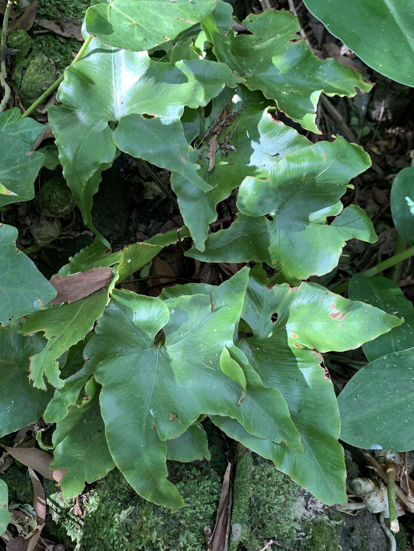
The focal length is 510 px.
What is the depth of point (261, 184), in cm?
28.6
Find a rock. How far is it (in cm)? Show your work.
Position in the image: (57, 197)
Opposite edges: (51, 178), (62, 215)
Size in the image = sqrt((62 - 51)^2 + (215 - 178)^2) = 39 px
Actual size ≈ 2.6 cm
Depth = focal length * actual size / size in the image = 510 * 2.6 / 39 = 34.0 cm
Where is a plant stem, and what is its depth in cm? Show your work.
Position in the image: (57, 81)
Opposite edges: (24, 117), (91, 36)
Size in the image = sqrt((91 - 24)^2 + (117 - 36)^2) = 105 px
Actual size ≈ 6.7 cm
Depth = focal length * actual size / size in the image = 510 * 6.7 / 105 = 32.5 cm
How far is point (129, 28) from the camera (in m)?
0.274
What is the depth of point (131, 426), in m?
0.268
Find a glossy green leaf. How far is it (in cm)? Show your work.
Position in the image: (303, 372)
Opposite edges: (301, 285), (308, 490)
Size in the image = sqrt((308 - 301)^2 + (490 - 285)^2) = 205 px
Actual size ≈ 11.4 cm
Depth = focal length * actual size / size in the image = 510 * 11.4 / 205 = 28.4 cm
